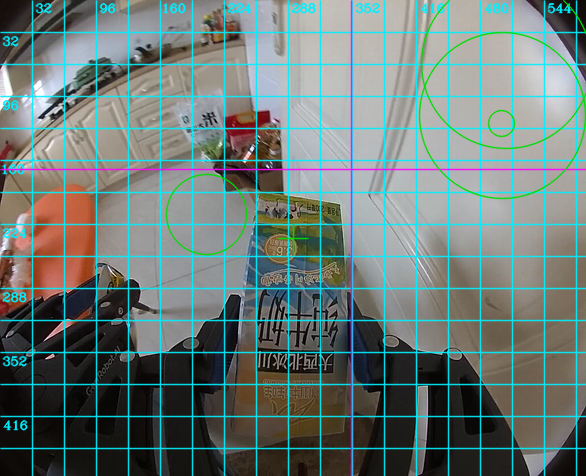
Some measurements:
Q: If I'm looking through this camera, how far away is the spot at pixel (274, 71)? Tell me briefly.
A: 0.739 meters or so.
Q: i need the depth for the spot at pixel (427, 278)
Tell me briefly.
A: About 0.211 meters.
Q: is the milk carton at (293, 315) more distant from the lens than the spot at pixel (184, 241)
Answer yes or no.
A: no
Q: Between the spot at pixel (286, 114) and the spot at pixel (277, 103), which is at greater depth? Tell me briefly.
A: The spot at pixel (277, 103) is further away.
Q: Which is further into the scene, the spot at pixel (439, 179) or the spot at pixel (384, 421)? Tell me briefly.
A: That's the spot at pixel (439, 179).
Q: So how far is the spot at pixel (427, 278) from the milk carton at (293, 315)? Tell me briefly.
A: That's roughly 0.188 meters.
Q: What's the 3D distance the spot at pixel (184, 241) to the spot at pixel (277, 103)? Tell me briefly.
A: It's about 0.816 meters.
